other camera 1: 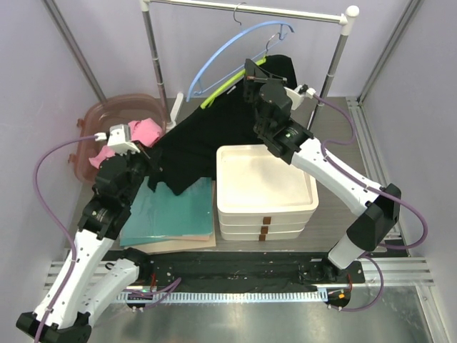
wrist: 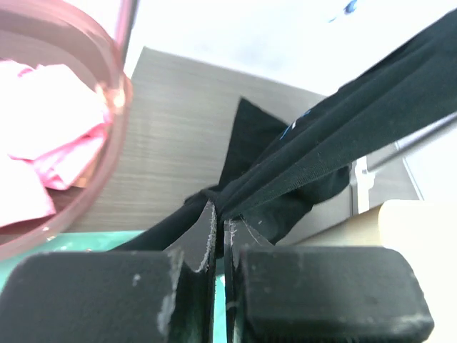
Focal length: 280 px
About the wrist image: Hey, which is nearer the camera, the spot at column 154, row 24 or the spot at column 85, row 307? the spot at column 85, row 307
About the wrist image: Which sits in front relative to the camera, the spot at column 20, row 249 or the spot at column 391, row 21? the spot at column 20, row 249
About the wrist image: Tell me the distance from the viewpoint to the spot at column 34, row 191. 327 mm
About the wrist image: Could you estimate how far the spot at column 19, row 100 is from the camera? 355 mm
